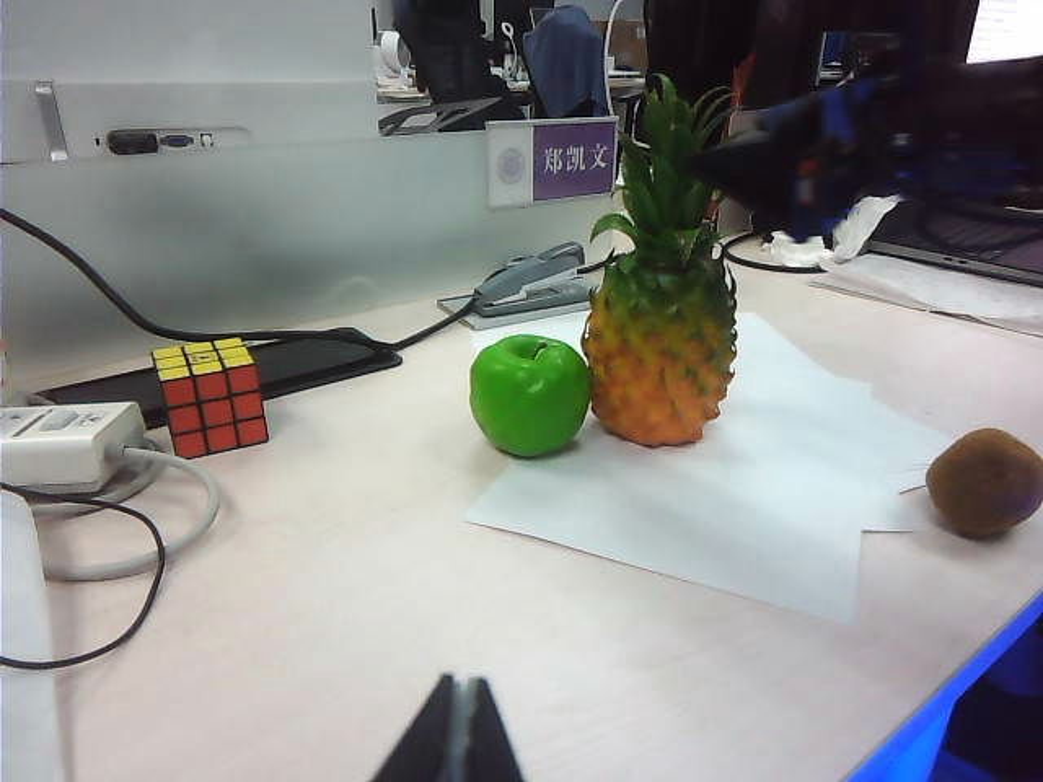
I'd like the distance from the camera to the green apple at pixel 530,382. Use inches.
17.7
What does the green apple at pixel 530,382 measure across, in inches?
3.0
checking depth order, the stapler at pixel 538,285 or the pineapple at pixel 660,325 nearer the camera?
pineapple
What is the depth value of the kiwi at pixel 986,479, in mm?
391
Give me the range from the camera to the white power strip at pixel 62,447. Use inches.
16.2
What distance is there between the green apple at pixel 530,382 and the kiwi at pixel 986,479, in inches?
10.0
